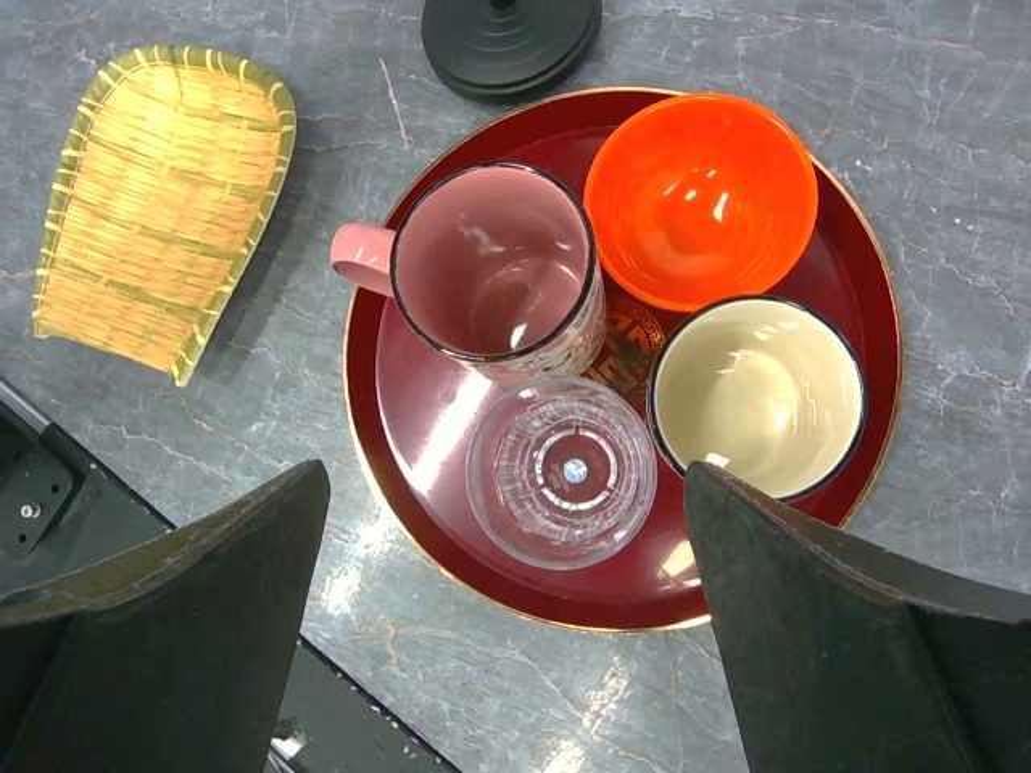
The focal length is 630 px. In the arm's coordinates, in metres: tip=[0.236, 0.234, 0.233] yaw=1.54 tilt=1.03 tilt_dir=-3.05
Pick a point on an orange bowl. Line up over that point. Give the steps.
Orange bowl: pixel (701, 194)
Where the gripper would land: (582, 481)
Error right in the image ≈ 0.069 m
Error up in the image ≈ 0.149 m
Image right, in the arm's axes = (cos(yaw), sin(yaw)) = (cos(1.54), sin(1.54)) = (0.031, 1.000)
Image up, in the arm's axes = (-sin(yaw), cos(yaw)) = (-1.000, 0.031)
Move = error right · image right + error up · image up = 0.069 · (0.031, 1.000) + 0.149 · (-1.000, 0.031) = (-0.147, 0.074) m
Goal = tip + move = (0.236, 0.234) + (-0.147, 0.074) = (0.089, 0.308) m
Length of the move = √((-0.147)² + 0.074²) = 0.165 m
Lined up to begin with (within 0.02 m)? 0.165 ≥ 0.02, so no
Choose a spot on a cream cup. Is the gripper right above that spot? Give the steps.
Cream cup: pixel (757, 395)
Where the gripper would land: (582, 481)
Error right in the image ≈ 0.095 m
Error up in the image ≈ 0.045 m
Image right, in the arm's axes = (cos(yaw), sin(yaw)) = (cos(1.54), sin(1.54)) = (0.031, 1.000)
Image up, in the arm's axes = (-sin(yaw), cos(yaw)) = (-1.000, 0.031)
Move = error right · image right + error up · image up = 0.095 · (0.031, 1.000) + 0.045 · (-1.000, 0.031) = (-0.042, 0.096) m
Goal = tip + move = (0.236, 0.234) + (-0.042, 0.096) = (0.194, 0.330) m
Length of the move = √((-0.042)² + 0.096²) = 0.105 m
Lined up (within 0.02 m)? 0.105 ≥ 0.02, so no
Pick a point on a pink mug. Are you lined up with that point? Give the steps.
Pink mug: pixel (492, 266)
Where the gripper would land: (582, 481)
Error right in the image ≈ -0.045 m
Error up in the image ≈ 0.120 m
Image right, in the arm's axes = (cos(yaw), sin(yaw)) = (cos(1.54), sin(1.54)) = (0.031, 1.000)
Image up, in the arm's axes = (-sin(yaw), cos(yaw)) = (-1.000, 0.031)
Move = error right · image right + error up · image up = -0.045 · (0.031, 1.000) + 0.120 · (-1.000, 0.031) = (-0.121, -0.041) m
Goal = tip + move = (0.236, 0.234) + (-0.121, -0.041) = (0.115, 0.193) m
Length of the move = √((-0.121)² + (-0.041)²) = 0.128 m
Lined up (within 0.02 m)? 0.128 ≥ 0.02, so no
